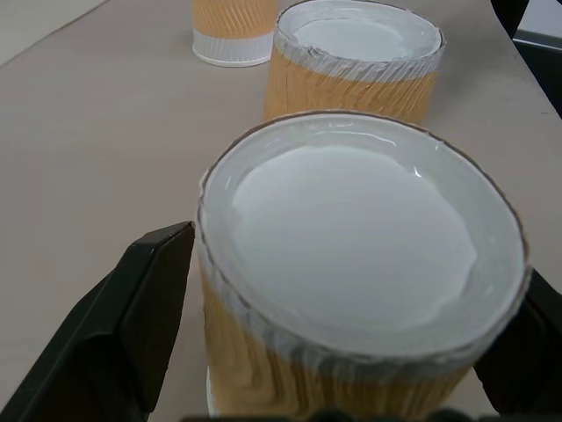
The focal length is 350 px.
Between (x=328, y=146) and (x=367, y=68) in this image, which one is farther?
(x=367, y=68)

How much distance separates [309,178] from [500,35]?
384 mm

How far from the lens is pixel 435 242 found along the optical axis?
0.214 feet

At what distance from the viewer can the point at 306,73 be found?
108 millimetres

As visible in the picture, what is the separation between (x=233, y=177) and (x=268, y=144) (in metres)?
0.01

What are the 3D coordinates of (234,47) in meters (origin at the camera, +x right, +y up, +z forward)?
(-0.036, 0.127, 0.266)

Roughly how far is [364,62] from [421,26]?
4.1 centimetres

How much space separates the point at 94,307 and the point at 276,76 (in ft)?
0.32

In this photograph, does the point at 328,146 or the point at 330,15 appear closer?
the point at 328,146

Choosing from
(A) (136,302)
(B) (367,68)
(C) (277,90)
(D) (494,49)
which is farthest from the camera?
(D) (494,49)

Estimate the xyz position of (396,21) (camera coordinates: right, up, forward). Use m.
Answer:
(0.043, 0.071, 0.127)

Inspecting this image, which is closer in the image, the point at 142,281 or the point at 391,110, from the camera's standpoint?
the point at 142,281

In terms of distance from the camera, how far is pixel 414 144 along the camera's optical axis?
0.07 meters

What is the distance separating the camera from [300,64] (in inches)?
4.28

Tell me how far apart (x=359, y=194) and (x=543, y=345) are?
4.2 cm

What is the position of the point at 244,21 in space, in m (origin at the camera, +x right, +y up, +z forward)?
(-0.027, 0.142, 0.256)

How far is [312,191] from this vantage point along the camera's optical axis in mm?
73

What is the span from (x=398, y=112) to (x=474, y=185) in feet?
0.17

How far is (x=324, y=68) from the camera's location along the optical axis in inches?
4.06

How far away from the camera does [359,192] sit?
73 millimetres

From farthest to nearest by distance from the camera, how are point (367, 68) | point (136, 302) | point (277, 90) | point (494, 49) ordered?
point (494, 49)
point (277, 90)
point (367, 68)
point (136, 302)

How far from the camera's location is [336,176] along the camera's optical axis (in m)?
0.07

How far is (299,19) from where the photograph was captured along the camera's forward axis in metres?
0.12
